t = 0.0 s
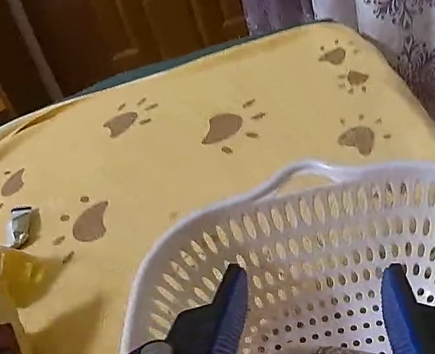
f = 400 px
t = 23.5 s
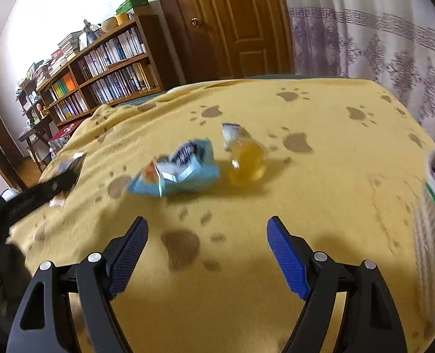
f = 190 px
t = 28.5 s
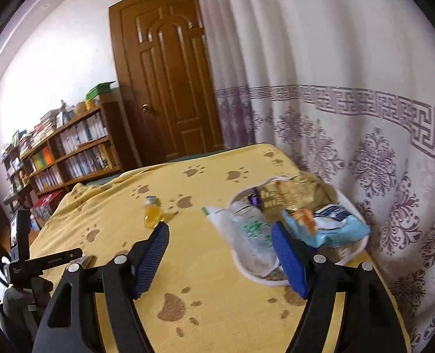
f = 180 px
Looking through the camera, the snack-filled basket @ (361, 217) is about 15.8 cm away.
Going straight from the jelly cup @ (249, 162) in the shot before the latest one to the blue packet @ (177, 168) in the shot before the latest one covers 7.3 cm.
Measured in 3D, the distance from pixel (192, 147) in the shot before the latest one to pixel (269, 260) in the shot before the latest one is 13.2 cm.
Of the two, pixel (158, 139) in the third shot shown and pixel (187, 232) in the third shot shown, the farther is pixel (158, 139) in the third shot shown.
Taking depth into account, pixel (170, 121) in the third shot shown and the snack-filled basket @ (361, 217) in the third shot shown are 142.1 cm apart.
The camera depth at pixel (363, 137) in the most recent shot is 24.4 cm.
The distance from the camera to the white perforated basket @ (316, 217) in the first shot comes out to 18.9 cm.
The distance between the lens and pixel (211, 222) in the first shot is 19.1 cm.
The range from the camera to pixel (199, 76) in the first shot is 45.1 cm.
